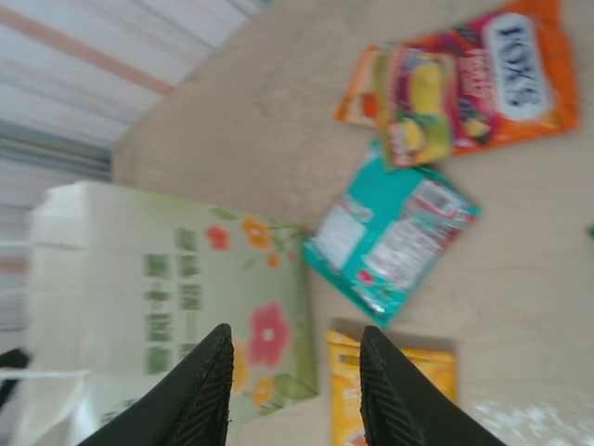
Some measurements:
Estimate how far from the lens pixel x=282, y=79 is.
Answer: 516 mm.
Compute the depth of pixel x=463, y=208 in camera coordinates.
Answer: 331 mm.
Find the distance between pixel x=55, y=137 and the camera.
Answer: 776 mm.
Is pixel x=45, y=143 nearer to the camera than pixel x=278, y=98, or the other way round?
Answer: Pixel x=278, y=98.
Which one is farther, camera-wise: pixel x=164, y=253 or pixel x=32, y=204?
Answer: Pixel x=32, y=204.
